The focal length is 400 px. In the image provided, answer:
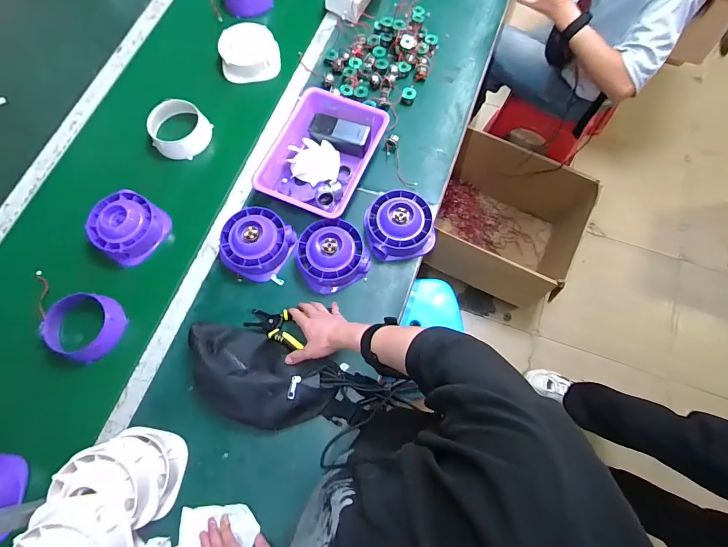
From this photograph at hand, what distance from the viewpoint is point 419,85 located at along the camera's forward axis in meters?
0.93

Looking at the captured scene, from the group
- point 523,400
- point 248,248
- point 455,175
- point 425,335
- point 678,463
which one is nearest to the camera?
point 523,400

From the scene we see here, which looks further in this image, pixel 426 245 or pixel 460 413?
pixel 426 245

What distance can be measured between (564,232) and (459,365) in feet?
3.68

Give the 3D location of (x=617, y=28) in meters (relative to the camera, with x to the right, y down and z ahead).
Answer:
(0.551, -0.532, 0.864)

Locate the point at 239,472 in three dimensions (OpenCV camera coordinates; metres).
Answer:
(-0.212, 0.338, 0.677)

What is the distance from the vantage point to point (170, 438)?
2.274ft

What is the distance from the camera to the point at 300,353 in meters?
0.67

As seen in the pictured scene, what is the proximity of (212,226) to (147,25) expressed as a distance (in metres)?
0.58

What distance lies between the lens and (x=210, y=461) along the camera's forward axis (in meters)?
0.69

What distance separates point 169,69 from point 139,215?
0.42 meters

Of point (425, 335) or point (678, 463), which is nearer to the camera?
point (425, 335)

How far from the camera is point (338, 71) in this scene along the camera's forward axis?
929 millimetres

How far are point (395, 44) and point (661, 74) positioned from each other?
1.70m

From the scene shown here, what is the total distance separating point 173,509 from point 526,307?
1.18 meters

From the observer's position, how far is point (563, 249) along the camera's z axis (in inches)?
51.85

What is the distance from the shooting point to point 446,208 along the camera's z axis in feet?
5.23

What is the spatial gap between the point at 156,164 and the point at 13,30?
442 mm

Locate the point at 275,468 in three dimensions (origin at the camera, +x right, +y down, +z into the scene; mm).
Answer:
(-149, 327, 667)

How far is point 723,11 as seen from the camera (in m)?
1.13

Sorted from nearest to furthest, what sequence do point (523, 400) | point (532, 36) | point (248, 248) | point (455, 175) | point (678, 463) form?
point (523, 400) → point (248, 248) → point (678, 463) → point (532, 36) → point (455, 175)

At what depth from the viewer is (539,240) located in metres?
1.53

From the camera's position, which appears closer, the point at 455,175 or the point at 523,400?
the point at 523,400
